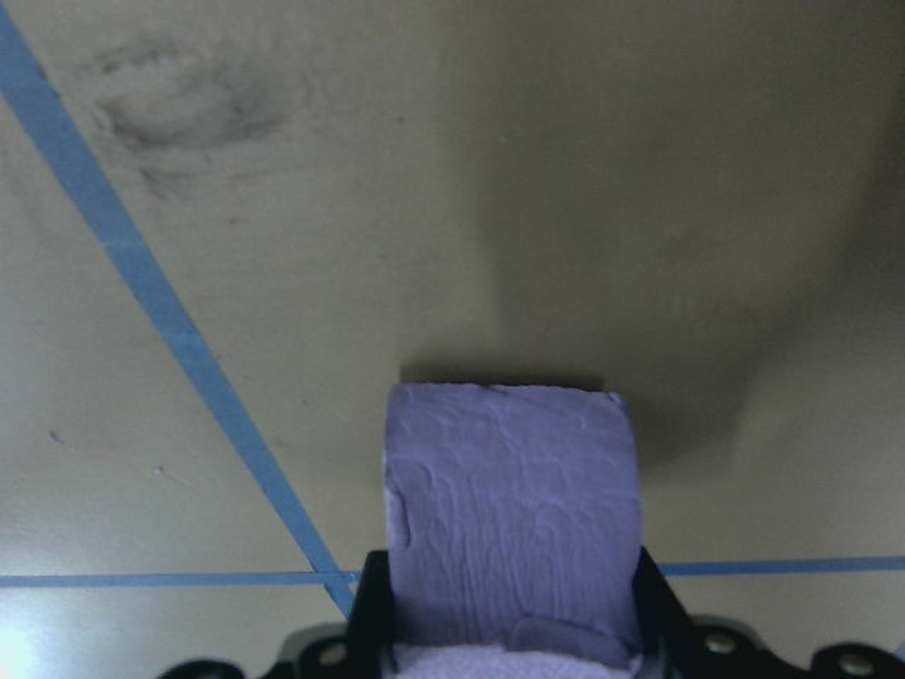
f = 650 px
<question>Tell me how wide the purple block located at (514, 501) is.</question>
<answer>54 millimeters</answer>
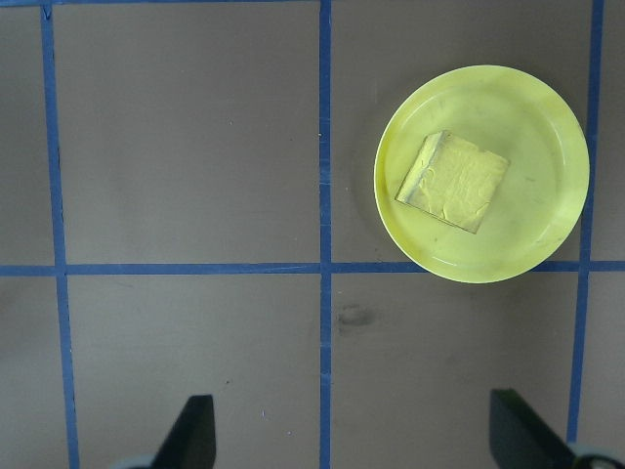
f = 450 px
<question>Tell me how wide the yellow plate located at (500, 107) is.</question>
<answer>184 millimeters</answer>
